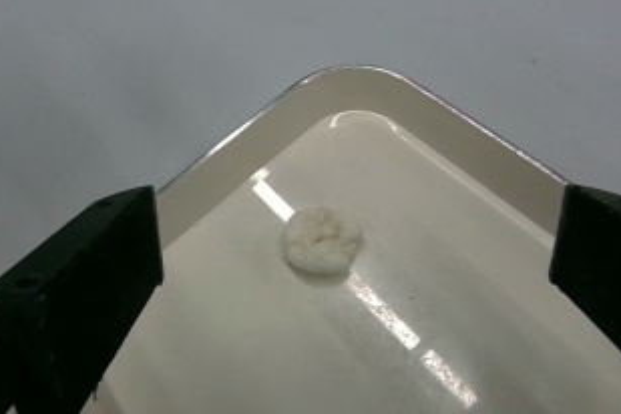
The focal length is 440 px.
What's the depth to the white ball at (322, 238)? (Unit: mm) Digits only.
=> 135
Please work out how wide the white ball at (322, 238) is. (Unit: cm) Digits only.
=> 2.3
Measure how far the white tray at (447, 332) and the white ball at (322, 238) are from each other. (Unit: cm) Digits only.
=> 4.5
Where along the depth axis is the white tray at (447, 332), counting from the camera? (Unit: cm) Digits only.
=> 12.6
